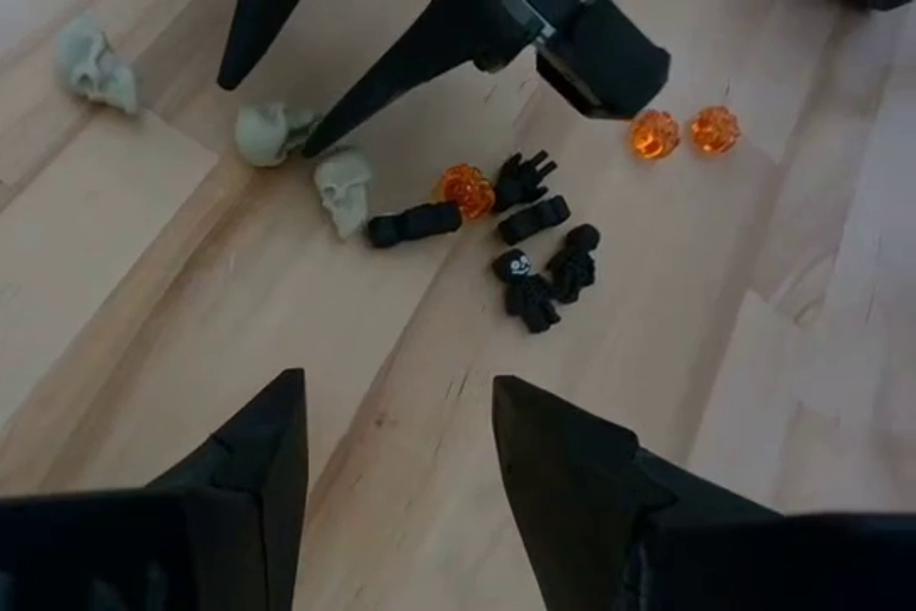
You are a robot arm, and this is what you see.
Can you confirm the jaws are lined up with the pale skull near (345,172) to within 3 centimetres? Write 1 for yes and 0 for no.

0

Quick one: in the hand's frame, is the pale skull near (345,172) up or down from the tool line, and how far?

up: 3.4 centimetres

